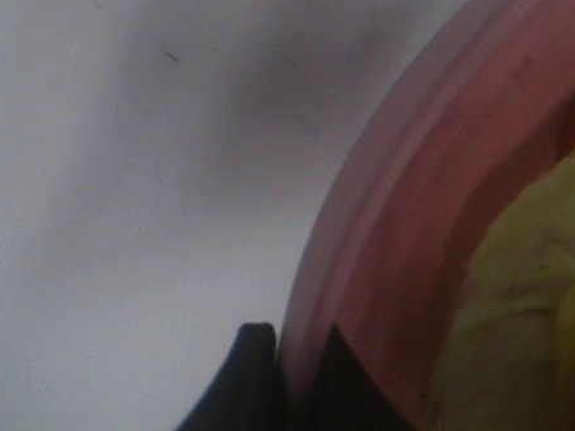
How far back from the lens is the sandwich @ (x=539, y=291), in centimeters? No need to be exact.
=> In camera coordinates, the sandwich @ (x=539, y=291) has a depth of 13 cm.
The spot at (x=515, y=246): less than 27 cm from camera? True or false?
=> True
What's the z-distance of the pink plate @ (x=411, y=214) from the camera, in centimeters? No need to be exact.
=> Looking through the camera, the pink plate @ (x=411, y=214) is about 13 cm away.
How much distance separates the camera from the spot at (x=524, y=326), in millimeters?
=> In camera coordinates, the spot at (x=524, y=326) has a depth of 134 mm.
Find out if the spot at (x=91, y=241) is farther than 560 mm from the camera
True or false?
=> False
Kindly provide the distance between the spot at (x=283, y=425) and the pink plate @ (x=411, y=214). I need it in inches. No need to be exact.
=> The vector from the spot at (x=283, y=425) to the pink plate @ (x=411, y=214) has a length of 2 in.
